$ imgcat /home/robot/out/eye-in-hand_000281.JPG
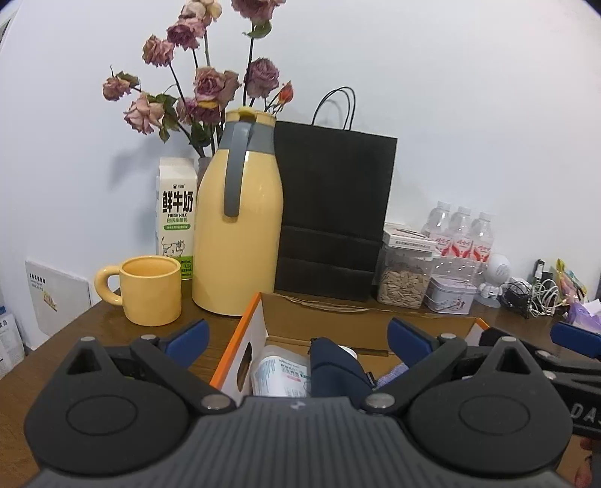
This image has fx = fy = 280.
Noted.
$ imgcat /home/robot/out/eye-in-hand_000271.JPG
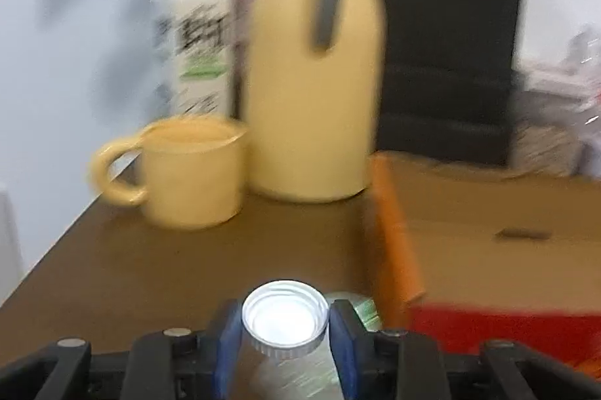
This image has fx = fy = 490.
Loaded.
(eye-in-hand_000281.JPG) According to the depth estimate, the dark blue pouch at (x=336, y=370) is 22.7 cm from the camera.
